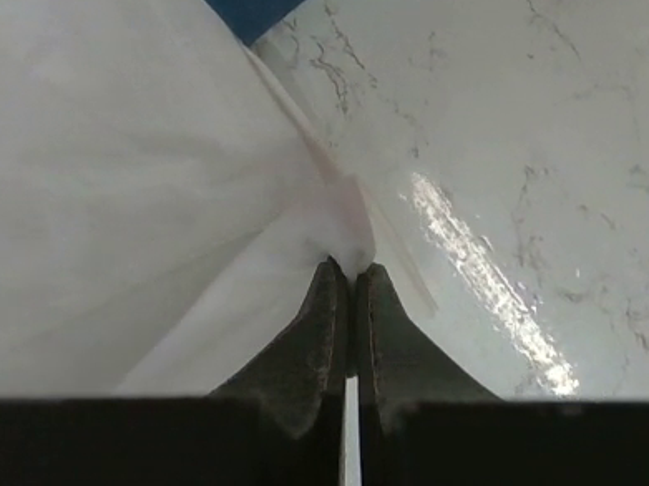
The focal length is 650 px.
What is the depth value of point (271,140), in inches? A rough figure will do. 9
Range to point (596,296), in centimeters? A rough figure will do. 23
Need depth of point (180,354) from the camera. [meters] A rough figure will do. 0.23
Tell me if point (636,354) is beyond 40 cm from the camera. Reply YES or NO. NO
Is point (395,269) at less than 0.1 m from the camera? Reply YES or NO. NO
